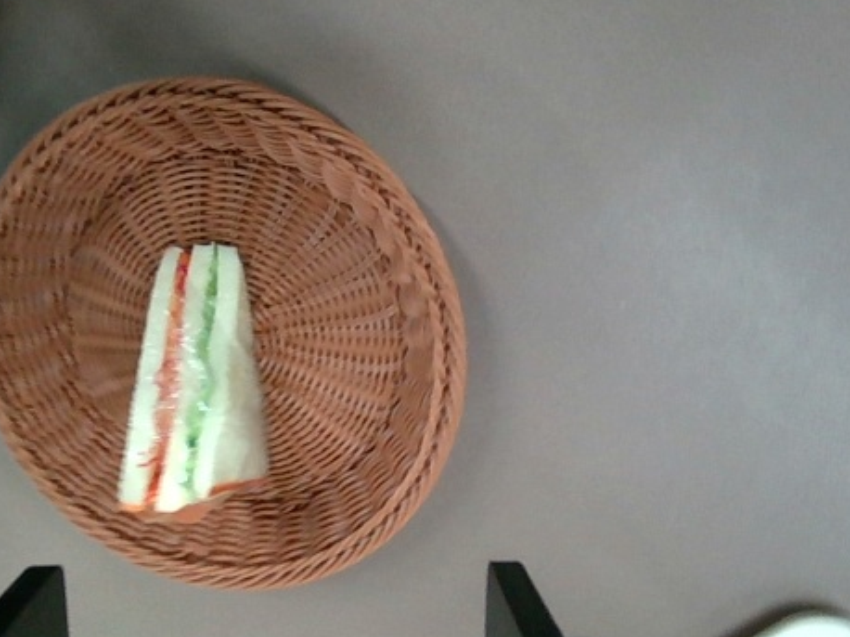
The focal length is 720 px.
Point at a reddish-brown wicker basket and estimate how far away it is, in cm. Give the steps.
Pixel: (151, 168)
Edge pixels: (201, 78), (235, 586)
Apparent size = √((235 − 201)² + (586 − 78)²) = 509 px
Physical size ≈ 28.8 cm
Distance from the camera = focal length × physical size / apparent size = 720 × 28.8 / 509 = 40.7 cm
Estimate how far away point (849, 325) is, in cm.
37.9
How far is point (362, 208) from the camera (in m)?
0.386
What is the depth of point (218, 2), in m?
0.399
